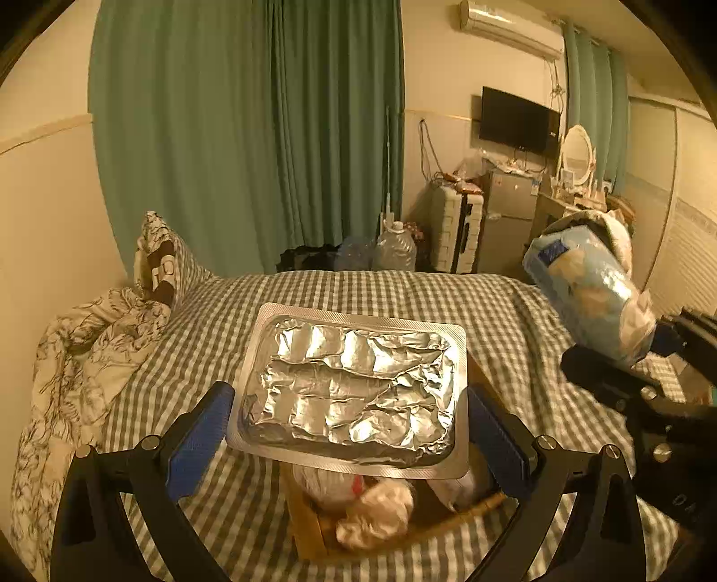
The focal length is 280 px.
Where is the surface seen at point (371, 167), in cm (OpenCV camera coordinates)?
(17.9, -106.5, 191.8)

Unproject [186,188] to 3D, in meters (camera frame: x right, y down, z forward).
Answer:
(-0.596, -0.434, 0.823)

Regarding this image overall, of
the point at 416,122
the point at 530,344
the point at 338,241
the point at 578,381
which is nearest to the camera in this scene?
the point at 578,381

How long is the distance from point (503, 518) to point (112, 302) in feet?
2.263

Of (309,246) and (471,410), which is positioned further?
(309,246)

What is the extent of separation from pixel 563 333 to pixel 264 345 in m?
0.503

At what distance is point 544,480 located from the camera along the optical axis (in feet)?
0.160

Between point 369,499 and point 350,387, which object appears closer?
point 350,387

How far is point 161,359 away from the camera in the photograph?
1.178ft

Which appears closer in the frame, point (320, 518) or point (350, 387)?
point (350, 387)

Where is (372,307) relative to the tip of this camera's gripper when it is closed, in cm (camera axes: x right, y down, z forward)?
(4.4, -3.2, 37.2)

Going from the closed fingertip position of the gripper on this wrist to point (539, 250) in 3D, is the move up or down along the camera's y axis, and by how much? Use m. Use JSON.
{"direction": "up", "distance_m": 0.061}

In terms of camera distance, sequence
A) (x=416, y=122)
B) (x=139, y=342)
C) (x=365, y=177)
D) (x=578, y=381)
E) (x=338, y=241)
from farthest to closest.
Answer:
(x=338, y=241) → (x=365, y=177) → (x=416, y=122) → (x=139, y=342) → (x=578, y=381)

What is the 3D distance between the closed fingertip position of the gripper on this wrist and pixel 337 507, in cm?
20.5

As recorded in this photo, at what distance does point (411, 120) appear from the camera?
164.0 centimetres

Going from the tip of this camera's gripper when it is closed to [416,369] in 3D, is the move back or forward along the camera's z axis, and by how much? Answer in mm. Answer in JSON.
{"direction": "back", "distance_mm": 24}

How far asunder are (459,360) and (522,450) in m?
0.053

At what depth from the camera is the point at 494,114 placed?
1439mm

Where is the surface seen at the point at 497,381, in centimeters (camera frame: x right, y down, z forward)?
(22.0, 11.1, 35.3)

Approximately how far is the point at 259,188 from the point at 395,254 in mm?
933

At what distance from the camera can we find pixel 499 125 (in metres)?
1.482

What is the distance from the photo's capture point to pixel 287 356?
0.358 feet

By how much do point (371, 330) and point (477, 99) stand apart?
2.236 meters

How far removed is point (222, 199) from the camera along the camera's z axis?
1.097 meters

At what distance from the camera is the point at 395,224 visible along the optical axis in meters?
1.550

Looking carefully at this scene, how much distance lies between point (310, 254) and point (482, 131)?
1671mm

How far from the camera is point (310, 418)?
3.79 inches
